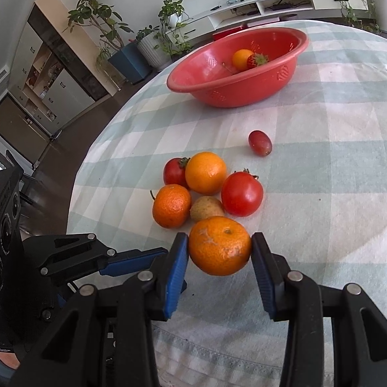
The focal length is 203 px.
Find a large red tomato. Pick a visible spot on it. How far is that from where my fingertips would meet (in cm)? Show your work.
Where the fingertips would meet: at (220, 243), depth ≈ 12.9 cm
Large red tomato: at (242, 194), depth ≈ 14.4 cm
Ahead = object depth − fingertip depth = 14.4 − 12.9 = 1.5 cm
Right of the fingertips ≈ 1.6 cm
Down from the fingertips ≈ -3.2 cm
Distance = √(ahead² + right² + down²) = √(1.5² + 1.6² + (-3.2)²) = 3.9 cm
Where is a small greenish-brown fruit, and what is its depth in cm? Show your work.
Pixel: (207, 209)
Opposite edges: (190, 211), (222, 204)
Size in pixels = √((222 − 190)² + (211 − 204)²) = 33 px
True size ≈ 2.6 cm
Distance from the camera = focal length × true size ÷ size in pixels = 203 × 2.6 ÷ 33 = 16.0 cm
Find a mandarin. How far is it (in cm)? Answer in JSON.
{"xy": [220, 245], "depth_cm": 10.7}
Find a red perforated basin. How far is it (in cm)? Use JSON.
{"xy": [209, 90], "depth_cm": 19.3}
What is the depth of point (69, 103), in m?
2.903
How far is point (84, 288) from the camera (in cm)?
6.5
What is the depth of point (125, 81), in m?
2.570
